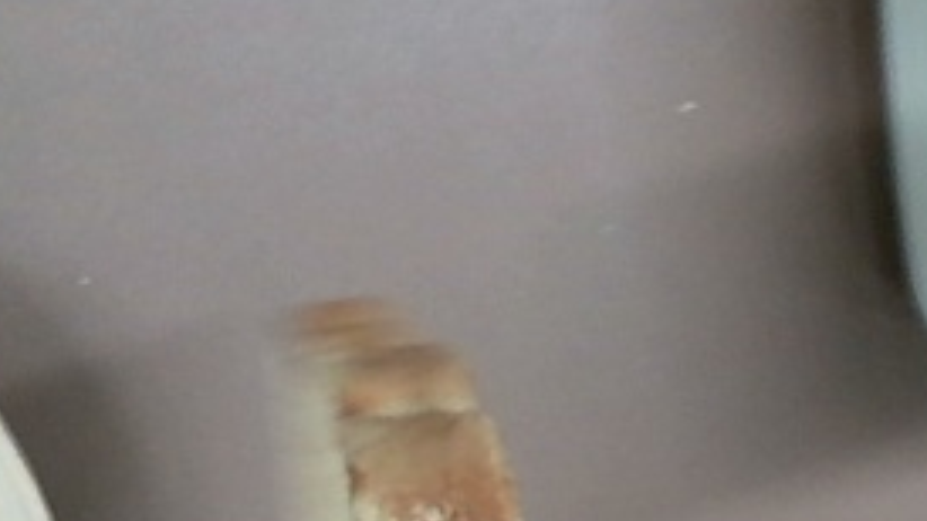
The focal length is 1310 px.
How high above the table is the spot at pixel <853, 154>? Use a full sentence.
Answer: Relative to the table, the height of the spot at pixel <853, 154> is 0 cm.
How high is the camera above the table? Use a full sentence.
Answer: The lens's height over the table is 43 cm.
